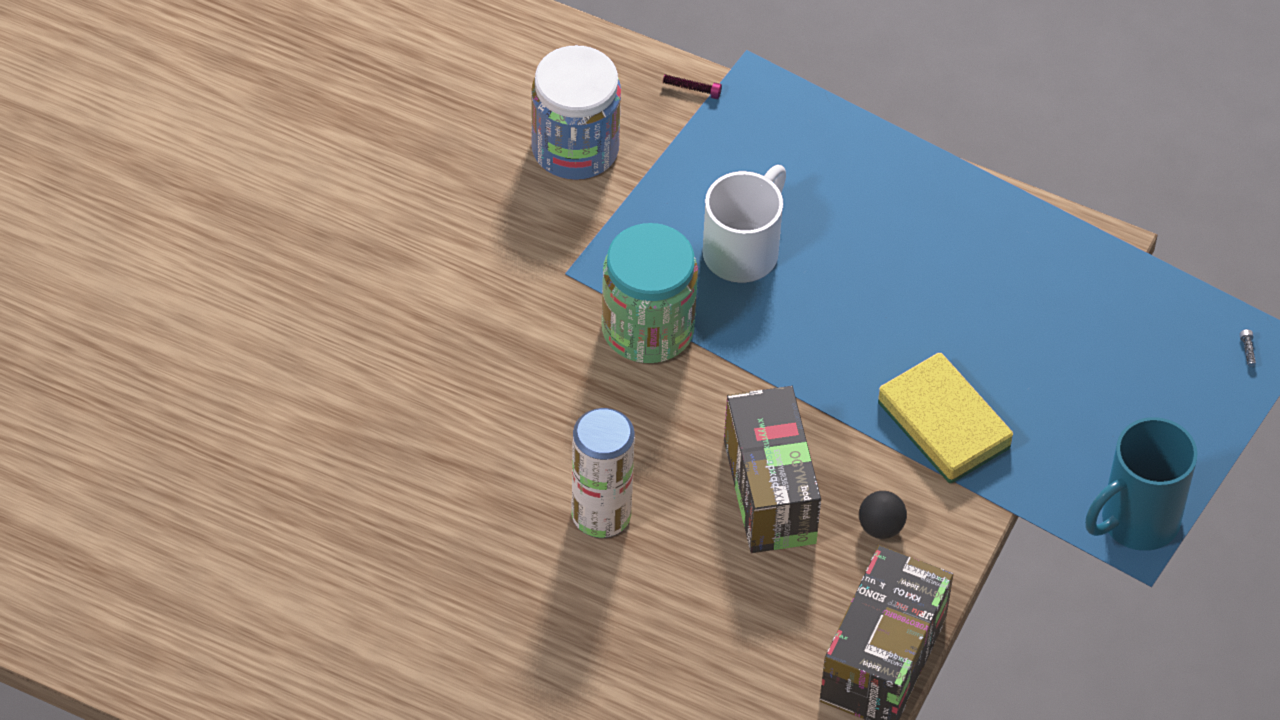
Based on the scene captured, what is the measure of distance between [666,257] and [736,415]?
0.16 m

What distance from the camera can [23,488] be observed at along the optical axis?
358.1cm

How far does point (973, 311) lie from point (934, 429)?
6.14 inches

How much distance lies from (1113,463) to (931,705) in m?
1.08

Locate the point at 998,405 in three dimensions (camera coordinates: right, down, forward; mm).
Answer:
(324, 41, 3654)

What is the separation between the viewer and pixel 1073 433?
363.9cm

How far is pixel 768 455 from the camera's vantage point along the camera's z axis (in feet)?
11.58

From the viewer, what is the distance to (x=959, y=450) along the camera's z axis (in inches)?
141.56

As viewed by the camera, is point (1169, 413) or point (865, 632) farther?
point (1169, 413)

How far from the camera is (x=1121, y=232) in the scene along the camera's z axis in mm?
3770

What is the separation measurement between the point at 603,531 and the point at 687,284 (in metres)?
0.24

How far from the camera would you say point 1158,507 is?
138.23 inches

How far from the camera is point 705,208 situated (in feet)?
12.10

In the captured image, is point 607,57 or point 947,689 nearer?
point 607,57

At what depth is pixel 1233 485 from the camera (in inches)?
186.20

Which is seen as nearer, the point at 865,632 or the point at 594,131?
the point at 865,632

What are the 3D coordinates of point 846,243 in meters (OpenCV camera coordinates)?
(0.192, -0.108, 3.754)
